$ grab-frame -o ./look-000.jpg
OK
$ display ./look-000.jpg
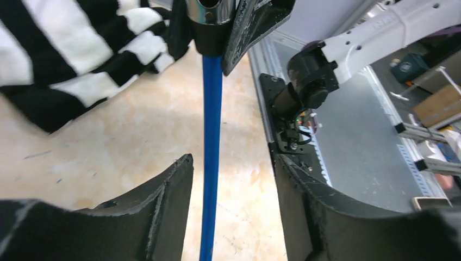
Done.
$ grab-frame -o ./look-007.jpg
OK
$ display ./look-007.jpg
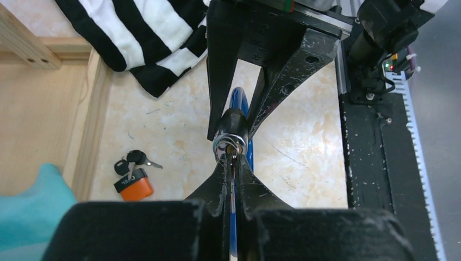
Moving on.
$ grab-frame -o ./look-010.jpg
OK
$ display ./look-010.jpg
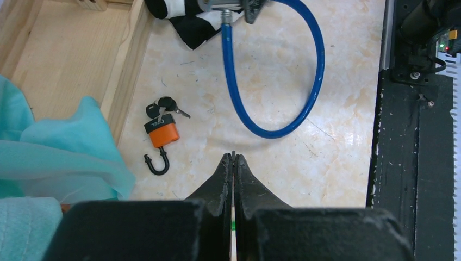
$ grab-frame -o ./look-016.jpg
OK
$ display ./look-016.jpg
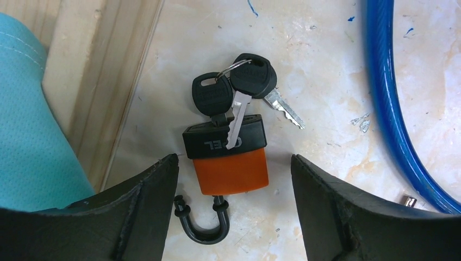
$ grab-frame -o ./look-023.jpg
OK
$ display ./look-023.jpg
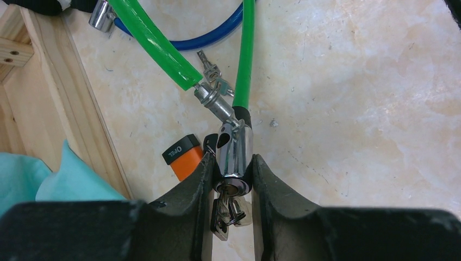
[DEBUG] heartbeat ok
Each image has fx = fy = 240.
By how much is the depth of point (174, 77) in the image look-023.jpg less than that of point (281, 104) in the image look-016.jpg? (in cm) 2.2 cm.
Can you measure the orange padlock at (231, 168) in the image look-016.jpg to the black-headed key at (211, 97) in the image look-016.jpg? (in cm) 4.1 cm.
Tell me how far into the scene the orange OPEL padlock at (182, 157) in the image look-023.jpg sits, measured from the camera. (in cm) 26.9 cm.
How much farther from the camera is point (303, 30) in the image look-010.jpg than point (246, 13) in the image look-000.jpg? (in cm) 31.5 cm.
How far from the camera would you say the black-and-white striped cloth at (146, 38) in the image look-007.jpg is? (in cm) 43.0 cm.
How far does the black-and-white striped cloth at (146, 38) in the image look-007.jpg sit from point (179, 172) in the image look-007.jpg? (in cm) 25.4 cm.
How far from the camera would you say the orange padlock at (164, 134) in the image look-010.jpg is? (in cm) 36.6 cm.
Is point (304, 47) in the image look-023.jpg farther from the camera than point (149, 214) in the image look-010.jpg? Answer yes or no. Yes.
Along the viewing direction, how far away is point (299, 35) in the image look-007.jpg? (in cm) 13.2 cm.
